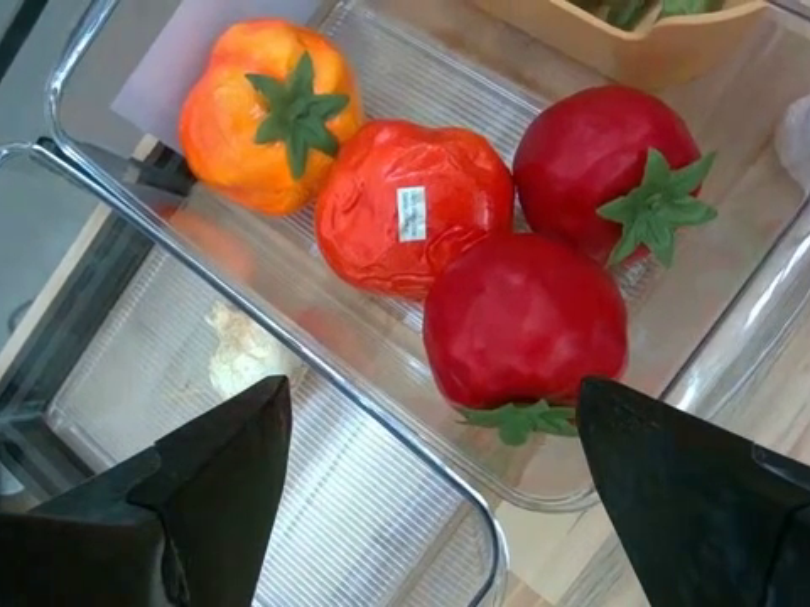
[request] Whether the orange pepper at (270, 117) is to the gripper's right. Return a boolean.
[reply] false
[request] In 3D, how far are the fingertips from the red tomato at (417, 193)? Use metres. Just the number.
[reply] 0.11
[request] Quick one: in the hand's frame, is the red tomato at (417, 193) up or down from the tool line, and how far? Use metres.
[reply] 0.03 up
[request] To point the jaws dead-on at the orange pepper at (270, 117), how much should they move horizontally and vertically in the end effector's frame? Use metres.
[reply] 0.06 left, 0.05 up
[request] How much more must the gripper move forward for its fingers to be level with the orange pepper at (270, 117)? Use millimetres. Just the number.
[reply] 132
